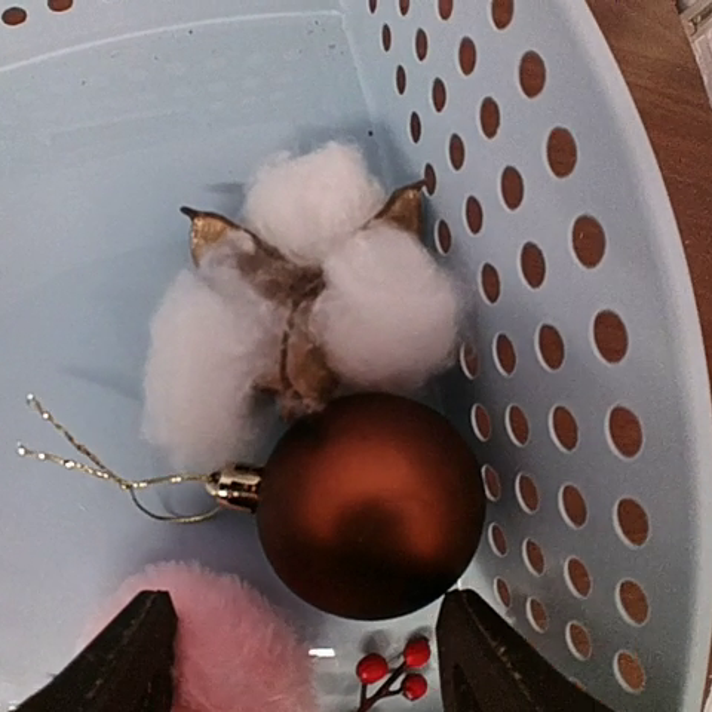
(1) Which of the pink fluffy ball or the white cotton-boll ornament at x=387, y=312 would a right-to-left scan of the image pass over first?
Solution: The white cotton-boll ornament
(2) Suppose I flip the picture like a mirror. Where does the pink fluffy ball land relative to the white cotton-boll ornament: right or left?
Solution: Right
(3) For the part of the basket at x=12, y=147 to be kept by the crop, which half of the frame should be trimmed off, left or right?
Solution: Right
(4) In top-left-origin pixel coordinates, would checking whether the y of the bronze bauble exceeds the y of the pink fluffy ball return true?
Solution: No
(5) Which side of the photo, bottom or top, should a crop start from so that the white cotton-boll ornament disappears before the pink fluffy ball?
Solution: Top
